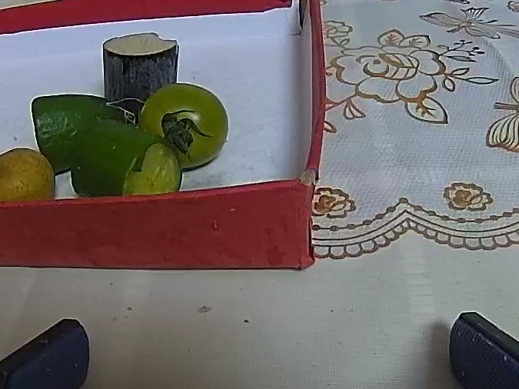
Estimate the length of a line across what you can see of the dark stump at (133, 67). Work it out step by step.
Physical size ≈ 3.4 cm
Edges: (103, 69), (178, 66)
Size in the image = √((178 - 103)² + (69 - 66)²) = 75 px
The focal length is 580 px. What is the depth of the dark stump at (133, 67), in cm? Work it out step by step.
Depth = focal length · physical size / size in the image = 580 · 3.4 / 75 = 26.3 cm
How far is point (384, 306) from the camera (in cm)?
16.9
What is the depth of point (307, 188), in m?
0.16
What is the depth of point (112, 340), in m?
0.16
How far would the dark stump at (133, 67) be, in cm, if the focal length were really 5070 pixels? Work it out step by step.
Depth = focal length · physical size / size in the image = 5070 · 3.4 / 75 = 229.8 cm
